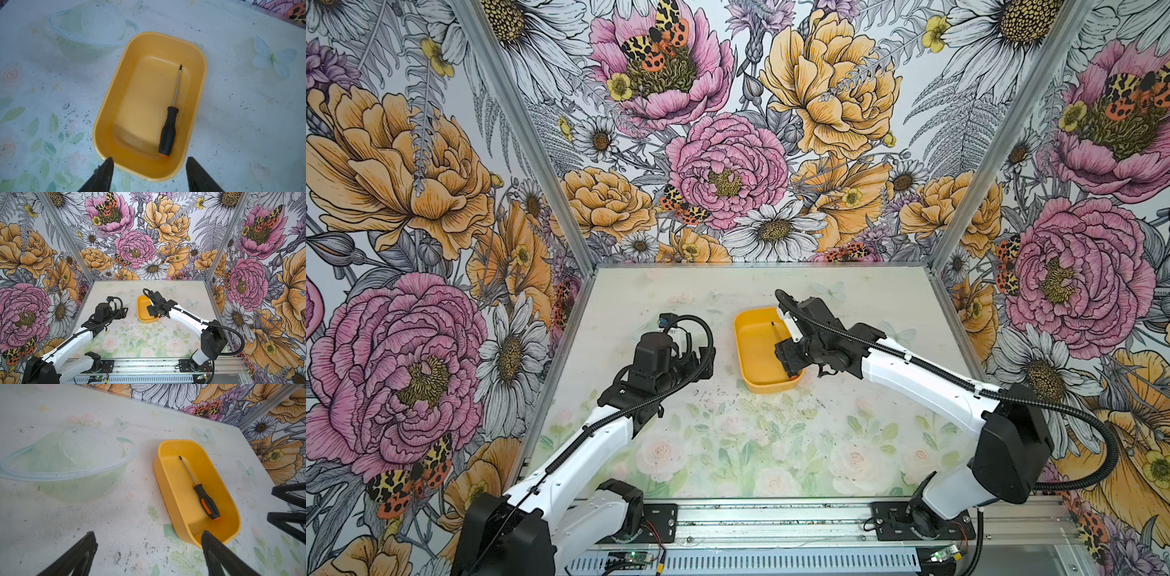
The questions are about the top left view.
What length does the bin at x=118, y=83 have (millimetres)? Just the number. 240
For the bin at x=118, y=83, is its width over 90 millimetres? Yes
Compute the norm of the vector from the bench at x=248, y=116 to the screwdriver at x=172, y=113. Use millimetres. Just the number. 175
